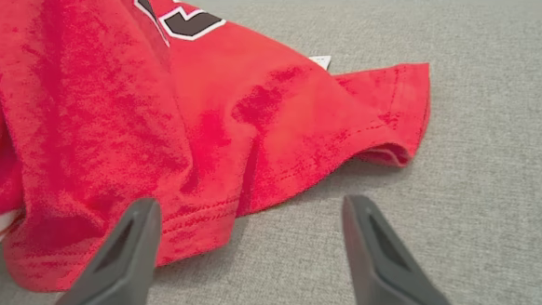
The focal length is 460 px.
The garment seen at <85, 82> is how far from the camera (inches)? Answer in JSON.
=> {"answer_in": 7.6}
Determine the distance from pixel <445, 88> to the garment seen at <85, 82>. Measure in inches. Answer in JSON.
=> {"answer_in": 7.5}
Tell which is farther away: pixel <445, 88> or pixel <29, 33>. Answer in JSON.
=> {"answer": "pixel <445, 88>"}
How far apart are pixel <122, 66> and pixel <338, 72> in real space, point to point (inches)? Answer in JSON.
=> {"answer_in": 5.6}
